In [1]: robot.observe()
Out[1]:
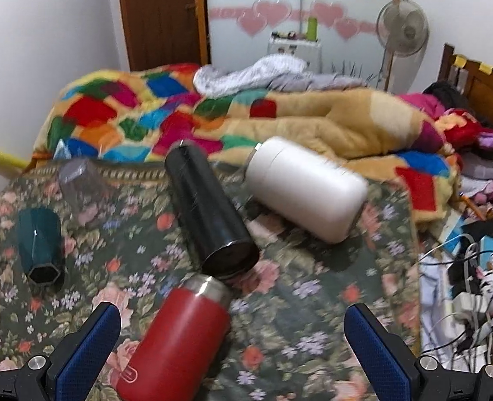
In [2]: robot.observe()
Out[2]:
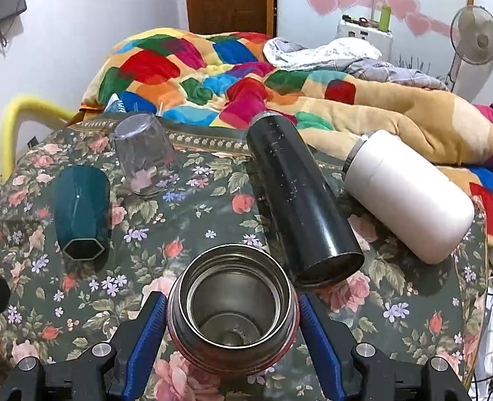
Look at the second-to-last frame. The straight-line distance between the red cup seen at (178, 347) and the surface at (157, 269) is 4.9 inches.
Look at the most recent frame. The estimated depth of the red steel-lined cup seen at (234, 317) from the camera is 4.3 inches.
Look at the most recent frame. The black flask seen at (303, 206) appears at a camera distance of 8.2 inches.
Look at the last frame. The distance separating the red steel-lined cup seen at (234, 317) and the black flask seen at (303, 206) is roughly 4.8 inches.
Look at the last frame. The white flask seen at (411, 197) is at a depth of 8.1 inches.
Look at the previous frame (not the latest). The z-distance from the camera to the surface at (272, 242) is 12.0 inches.
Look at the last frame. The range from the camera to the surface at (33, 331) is 7.1 inches.
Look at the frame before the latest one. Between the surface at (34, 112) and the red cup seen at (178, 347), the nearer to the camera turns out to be the red cup seen at (178, 347).
